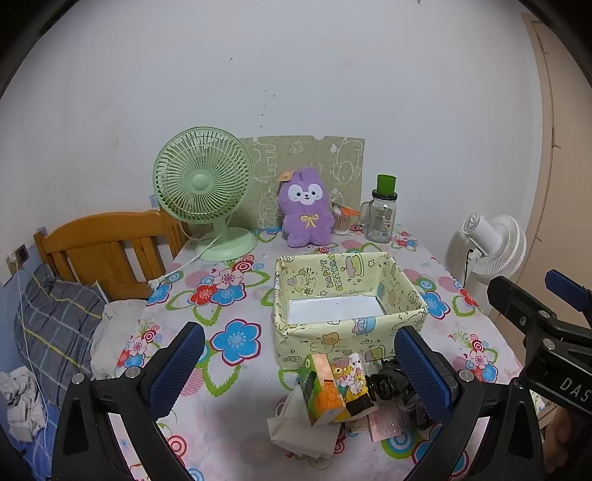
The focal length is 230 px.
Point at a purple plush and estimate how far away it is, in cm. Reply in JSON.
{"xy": [303, 199], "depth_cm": 57.2}
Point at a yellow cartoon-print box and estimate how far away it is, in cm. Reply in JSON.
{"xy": [374, 274], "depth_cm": 39.2}
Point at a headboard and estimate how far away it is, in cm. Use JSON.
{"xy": [110, 231], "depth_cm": 60.3}
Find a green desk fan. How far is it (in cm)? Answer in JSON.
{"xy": [202, 169], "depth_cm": 38.8}
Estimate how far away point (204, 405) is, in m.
0.24
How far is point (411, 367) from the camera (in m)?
0.09
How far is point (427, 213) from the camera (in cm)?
73.0
